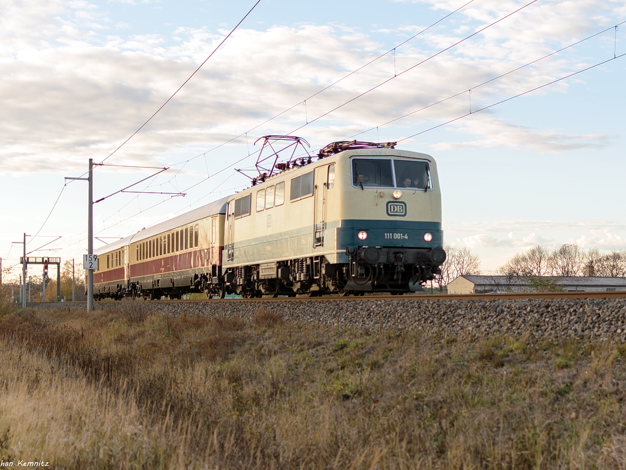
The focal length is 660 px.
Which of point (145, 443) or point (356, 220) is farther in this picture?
point (356, 220)

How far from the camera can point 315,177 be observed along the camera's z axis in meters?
16.7

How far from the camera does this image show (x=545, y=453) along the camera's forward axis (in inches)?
245

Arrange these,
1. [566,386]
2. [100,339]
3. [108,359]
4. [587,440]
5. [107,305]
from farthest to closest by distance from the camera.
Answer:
[107,305]
[100,339]
[108,359]
[566,386]
[587,440]

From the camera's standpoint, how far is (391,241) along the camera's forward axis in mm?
15566

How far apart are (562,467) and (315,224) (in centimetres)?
1100

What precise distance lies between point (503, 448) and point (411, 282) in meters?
9.78

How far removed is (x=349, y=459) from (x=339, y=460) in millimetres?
114

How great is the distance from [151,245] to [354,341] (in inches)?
989

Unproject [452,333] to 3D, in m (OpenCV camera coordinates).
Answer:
(2.19, 1.55, 10.32)

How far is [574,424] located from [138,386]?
21.2ft

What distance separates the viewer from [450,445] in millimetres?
6684

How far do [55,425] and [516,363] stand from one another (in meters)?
5.74

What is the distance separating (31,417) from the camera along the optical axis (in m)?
8.15

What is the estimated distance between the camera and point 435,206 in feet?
53.4

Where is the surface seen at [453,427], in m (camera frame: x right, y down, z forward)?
(1.55, 2.13, 7.30)

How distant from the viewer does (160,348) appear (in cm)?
1570

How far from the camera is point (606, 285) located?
77993 mm

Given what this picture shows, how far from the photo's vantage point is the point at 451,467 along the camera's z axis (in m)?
6.11

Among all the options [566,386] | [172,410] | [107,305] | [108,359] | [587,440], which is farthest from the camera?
[107,305]

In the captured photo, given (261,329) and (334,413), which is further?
(261,329)

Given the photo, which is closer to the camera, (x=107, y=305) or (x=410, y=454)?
(x=410, y=454)

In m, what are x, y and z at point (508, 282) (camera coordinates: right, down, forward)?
(21.94, 5.30, 73.95)
